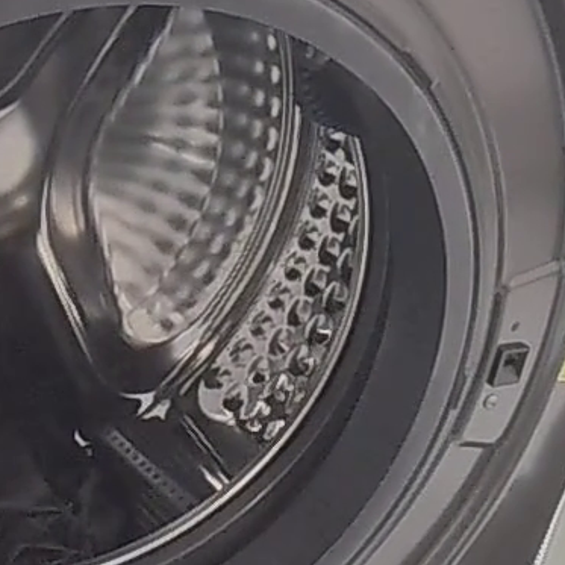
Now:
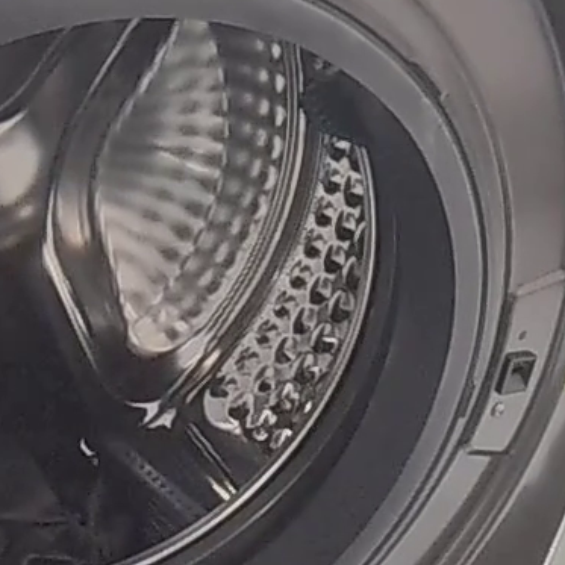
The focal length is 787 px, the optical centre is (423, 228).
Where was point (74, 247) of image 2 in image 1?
[69, 238]
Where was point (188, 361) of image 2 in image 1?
[183, 352]
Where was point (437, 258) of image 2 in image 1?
[429, 249]
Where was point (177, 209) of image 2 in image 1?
[173, 201]
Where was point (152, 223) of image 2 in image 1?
[147, 214]
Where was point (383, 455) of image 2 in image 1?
[376, 445]
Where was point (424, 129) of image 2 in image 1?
[416, 119]
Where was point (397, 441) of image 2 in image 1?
[390, 432]
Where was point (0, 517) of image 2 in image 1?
out of view
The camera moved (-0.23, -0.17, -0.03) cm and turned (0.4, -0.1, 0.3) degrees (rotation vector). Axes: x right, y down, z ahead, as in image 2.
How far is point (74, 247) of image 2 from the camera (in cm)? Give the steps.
In image 1: (69, 238)
Lens distortion: too large to triangulate
Depth by eye ≈ 51.5 cm
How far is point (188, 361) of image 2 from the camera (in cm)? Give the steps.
In image 1: (183, 352)
Lens distortion: too large to triangulate
Depth by eye ≈ 60.8 cm
